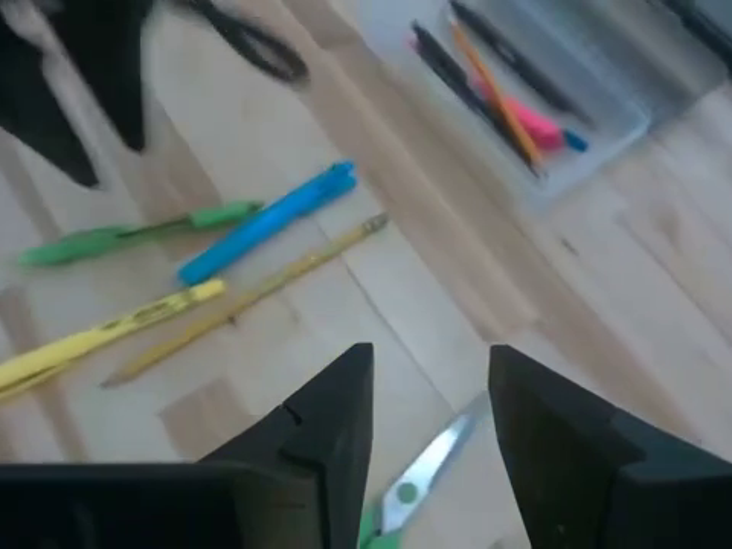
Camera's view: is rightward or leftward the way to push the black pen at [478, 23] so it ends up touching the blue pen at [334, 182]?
Leftward.
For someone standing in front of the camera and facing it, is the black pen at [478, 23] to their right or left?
Left.
